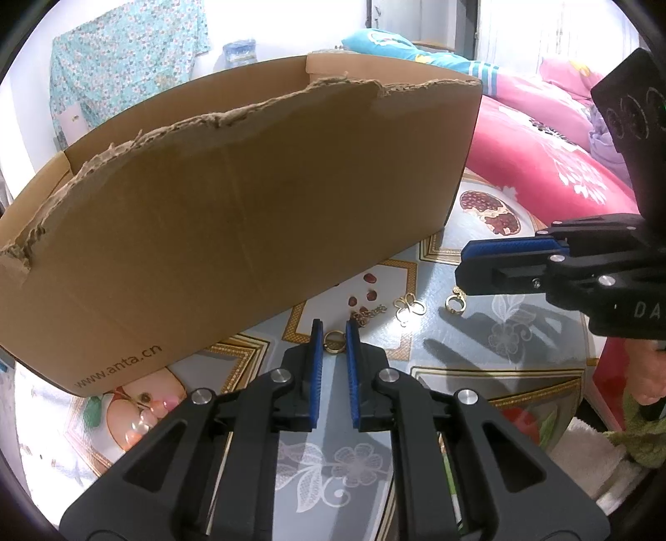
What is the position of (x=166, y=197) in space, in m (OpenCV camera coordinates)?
(-0.051, -0.020, 0.063)

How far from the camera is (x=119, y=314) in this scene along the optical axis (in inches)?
3.01

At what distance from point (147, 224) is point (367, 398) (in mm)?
89

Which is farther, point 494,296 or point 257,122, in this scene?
point 494,296

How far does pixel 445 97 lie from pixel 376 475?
0.571 ft

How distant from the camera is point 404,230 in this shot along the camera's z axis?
15.1 cm

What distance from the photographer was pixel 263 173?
0.255 feet

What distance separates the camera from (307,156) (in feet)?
0.268

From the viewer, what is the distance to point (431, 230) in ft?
0.567

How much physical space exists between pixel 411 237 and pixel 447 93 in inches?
3.72

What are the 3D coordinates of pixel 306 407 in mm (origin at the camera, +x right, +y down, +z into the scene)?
(-9, 44, 70)

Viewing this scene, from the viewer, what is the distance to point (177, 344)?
10.9 centimetres

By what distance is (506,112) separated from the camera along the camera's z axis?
0.374 meters

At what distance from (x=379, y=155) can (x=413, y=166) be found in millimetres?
26

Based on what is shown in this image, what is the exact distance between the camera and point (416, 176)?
0.397ft

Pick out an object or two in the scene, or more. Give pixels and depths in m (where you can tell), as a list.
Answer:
- table [479, 374]: 0.111 m
- cardboard box [233, 208]: 0.080 m
- gold ring [334, 342]

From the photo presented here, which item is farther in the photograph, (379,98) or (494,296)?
(494,296)

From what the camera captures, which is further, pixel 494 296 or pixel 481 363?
pixel 494 296
